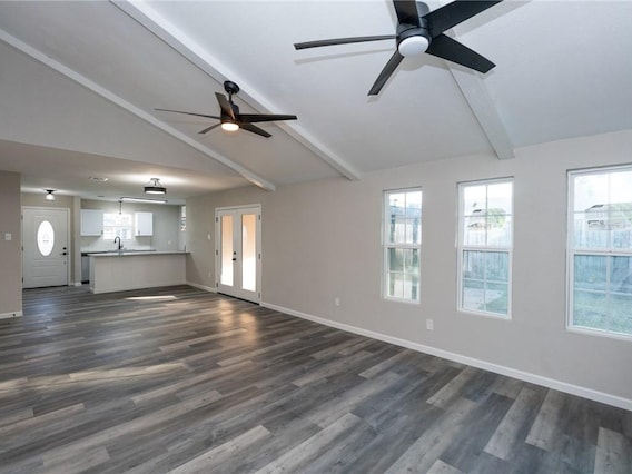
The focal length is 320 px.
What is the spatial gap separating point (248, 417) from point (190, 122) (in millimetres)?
3898

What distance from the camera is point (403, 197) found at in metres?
4.59

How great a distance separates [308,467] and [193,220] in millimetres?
8008

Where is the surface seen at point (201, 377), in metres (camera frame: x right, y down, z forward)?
(-1.20, 1.48, 3.34)

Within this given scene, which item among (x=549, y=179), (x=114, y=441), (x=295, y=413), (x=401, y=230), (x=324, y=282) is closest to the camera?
(x=114, y=441)

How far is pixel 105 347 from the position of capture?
4.14 metres

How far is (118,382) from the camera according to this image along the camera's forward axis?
10.5 ft

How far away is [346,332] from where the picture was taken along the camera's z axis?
5.05 m

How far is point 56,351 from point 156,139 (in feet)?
10.5

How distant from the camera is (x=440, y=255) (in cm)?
409

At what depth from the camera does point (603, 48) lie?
2287mm

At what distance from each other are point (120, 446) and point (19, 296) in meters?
5.13

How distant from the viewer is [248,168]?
5830 millimetres

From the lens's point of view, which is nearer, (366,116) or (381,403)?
(381,403)

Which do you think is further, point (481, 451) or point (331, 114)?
point (331, 114)

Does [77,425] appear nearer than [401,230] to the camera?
Yes

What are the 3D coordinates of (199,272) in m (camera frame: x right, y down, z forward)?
(-3.19, 0.96, 8.69)

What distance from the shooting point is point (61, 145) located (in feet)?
13.6

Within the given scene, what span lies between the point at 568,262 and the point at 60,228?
36.6 ft

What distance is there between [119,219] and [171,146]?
6.40 m

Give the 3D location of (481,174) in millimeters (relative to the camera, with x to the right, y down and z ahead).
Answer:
(1921, -733, 3754)

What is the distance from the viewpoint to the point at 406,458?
2209mm

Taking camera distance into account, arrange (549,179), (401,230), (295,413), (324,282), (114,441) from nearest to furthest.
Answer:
1. (114,441)
2. (295,413)
3. (549,179)
4. (401,230)
5. (324,282)
